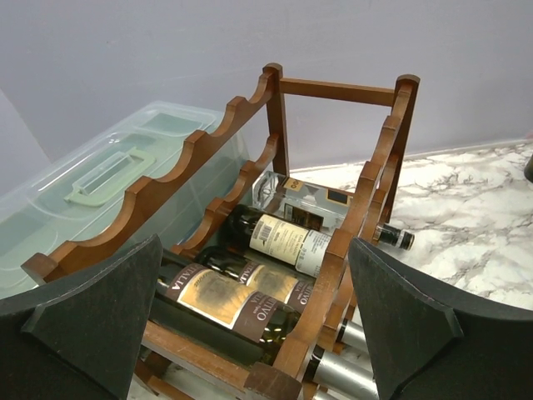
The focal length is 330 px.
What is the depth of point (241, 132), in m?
0.55
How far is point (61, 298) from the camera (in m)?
0.08
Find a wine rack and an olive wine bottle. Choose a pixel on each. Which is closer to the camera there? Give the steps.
Wine rack: pixel (293, 362), depth ≈ 18.7 cm
Olive wine bottle: pixel (298, 246), depth ≈ 48.6 cm
Comparison: 18.7 < 48.6
Closer to the camera: wine rack
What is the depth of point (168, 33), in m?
0.55
